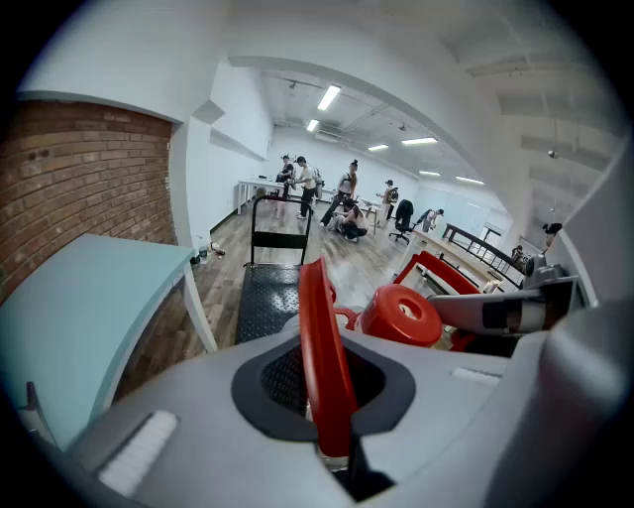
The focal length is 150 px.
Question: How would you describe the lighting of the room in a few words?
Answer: Bright, with overhead ceiling lights

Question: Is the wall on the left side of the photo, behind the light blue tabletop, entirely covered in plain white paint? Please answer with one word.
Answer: No

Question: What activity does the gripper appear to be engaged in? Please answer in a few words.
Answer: Handling a red object

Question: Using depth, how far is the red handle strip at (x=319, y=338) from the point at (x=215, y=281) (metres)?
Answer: 1.55 meters

